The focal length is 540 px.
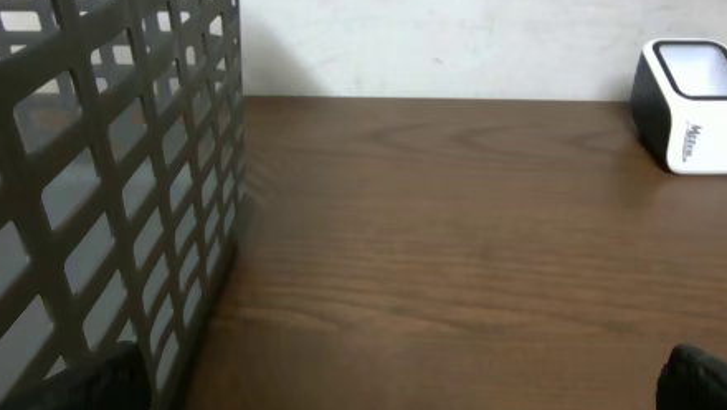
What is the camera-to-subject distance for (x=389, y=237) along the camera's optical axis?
1.328 feet

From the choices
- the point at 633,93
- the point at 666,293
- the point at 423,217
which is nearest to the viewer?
the point at 666,293

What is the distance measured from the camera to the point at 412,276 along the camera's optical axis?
368 millimetres

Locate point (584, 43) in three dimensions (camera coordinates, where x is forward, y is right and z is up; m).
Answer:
(0.561, 0.240, 0.175)

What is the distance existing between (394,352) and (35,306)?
7.54 inches

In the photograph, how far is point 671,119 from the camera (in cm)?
43.3

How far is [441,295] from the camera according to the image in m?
0.351

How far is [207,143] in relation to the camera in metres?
0.277

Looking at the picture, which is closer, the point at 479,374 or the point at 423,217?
the point at 479,374

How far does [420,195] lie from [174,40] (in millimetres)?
271

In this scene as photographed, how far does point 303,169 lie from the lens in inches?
19.56

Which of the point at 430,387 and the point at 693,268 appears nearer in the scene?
the point at 430,387

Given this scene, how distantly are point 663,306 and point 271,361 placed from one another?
0.806 ft

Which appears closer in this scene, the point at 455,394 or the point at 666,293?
the point at 455,394

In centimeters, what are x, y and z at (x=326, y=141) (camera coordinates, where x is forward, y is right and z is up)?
(54.0, -3.6, 6.4)

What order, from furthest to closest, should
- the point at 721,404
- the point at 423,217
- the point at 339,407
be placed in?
the point at 423,217 > the point at 339,407 > the point at 721,404

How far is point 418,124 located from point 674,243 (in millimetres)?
275

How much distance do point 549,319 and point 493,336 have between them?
0.129 ft

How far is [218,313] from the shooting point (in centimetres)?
34.8

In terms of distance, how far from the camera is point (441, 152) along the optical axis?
510mm

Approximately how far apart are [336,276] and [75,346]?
217 millimetres

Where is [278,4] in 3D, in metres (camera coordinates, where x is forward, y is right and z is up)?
(0.566, -0.089, 0.212)

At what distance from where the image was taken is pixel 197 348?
0.326 m
